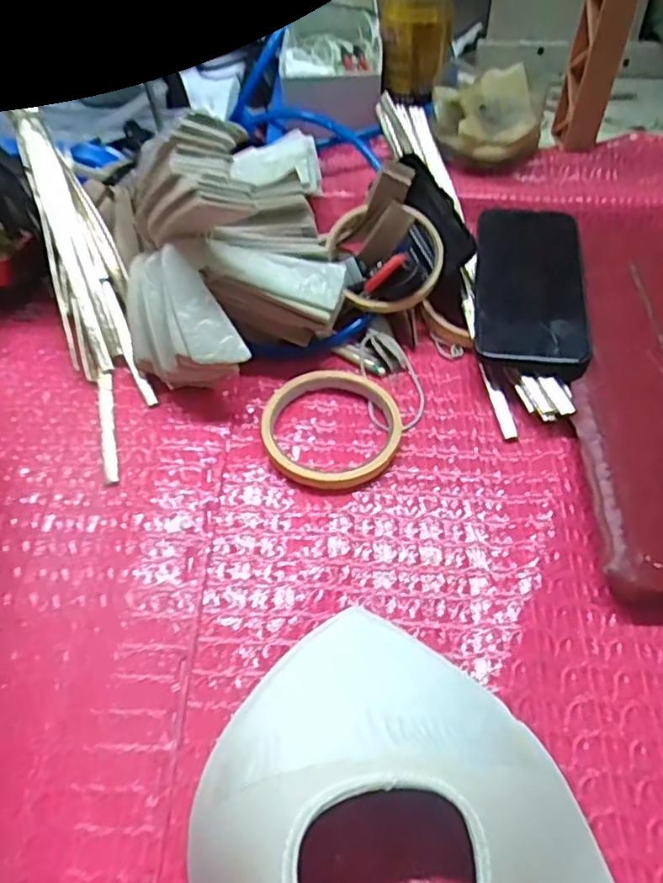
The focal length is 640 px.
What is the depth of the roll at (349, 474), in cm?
41.5
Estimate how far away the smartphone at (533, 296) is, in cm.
47.0
